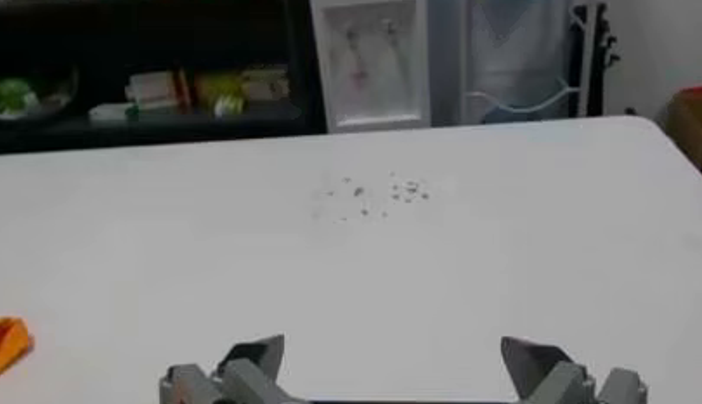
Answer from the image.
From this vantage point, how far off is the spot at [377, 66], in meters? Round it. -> 1.6 m
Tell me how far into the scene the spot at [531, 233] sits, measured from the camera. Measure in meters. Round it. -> 0.5 m
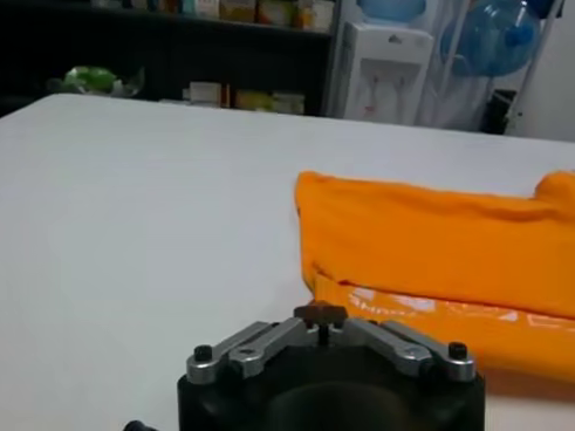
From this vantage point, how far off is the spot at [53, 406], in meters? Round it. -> 0.2 m
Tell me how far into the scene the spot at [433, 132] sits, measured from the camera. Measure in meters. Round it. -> 0.7 m
